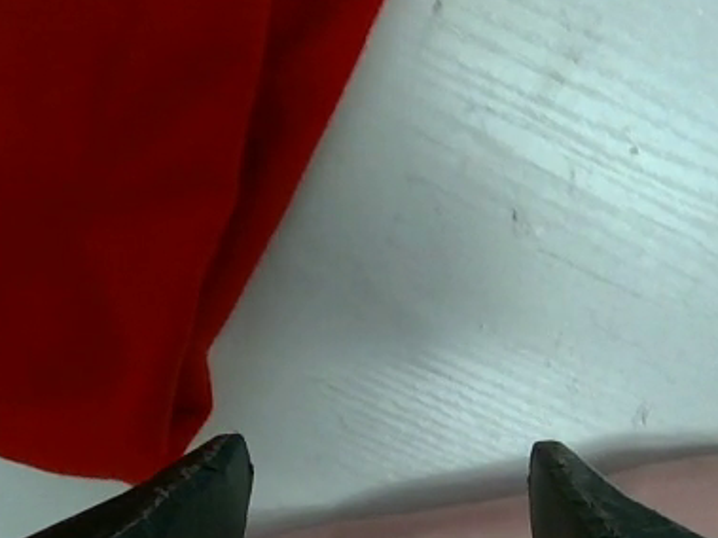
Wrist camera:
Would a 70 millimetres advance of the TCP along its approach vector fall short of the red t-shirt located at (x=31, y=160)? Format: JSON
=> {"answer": false}
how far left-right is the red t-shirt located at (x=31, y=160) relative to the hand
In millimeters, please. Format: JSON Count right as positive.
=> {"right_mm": -72}
